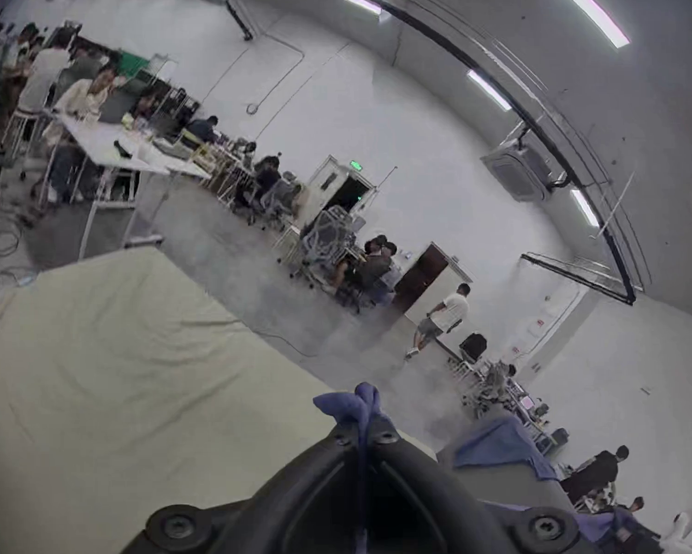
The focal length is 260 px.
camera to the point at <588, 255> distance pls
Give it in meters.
5.627
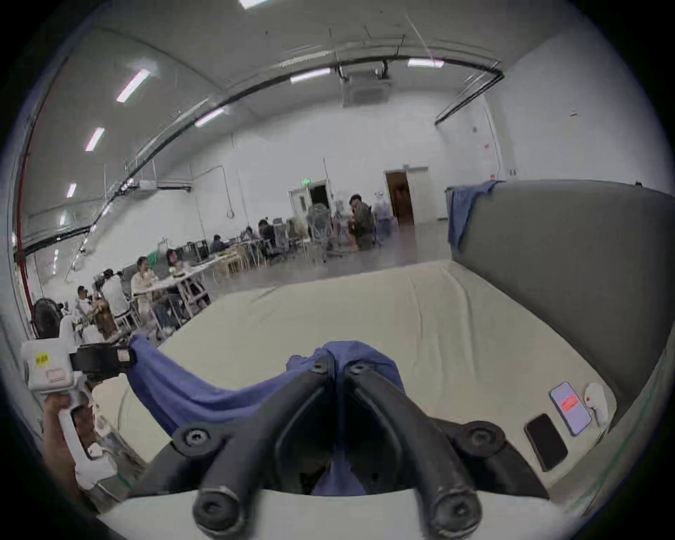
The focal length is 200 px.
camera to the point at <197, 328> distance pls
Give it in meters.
1.081
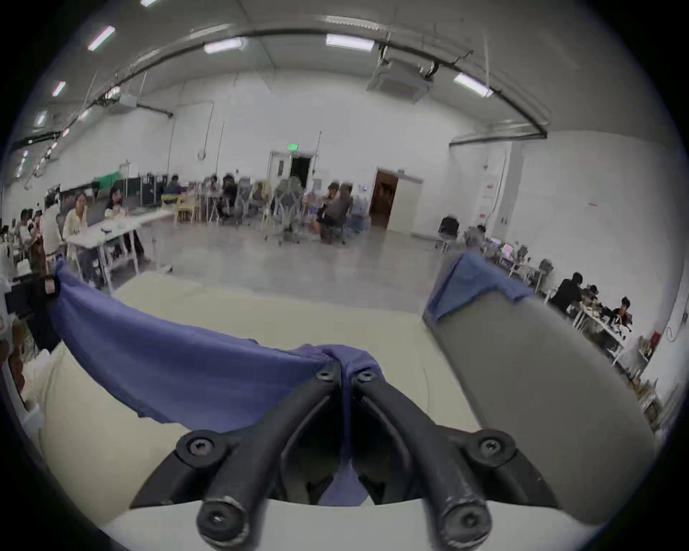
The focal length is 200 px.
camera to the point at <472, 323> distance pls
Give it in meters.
0.758
